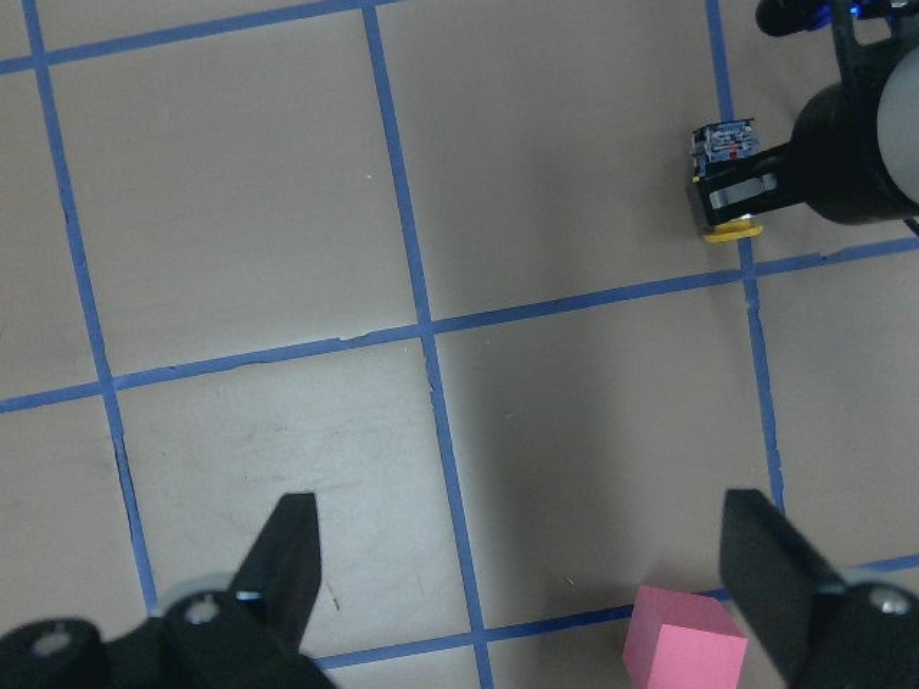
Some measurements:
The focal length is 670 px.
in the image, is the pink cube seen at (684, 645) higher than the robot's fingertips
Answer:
No.
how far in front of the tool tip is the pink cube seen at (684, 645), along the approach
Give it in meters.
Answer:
Approximately 0.252 meters.
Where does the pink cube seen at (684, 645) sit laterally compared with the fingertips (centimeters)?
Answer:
12.5 centimeters to the right.
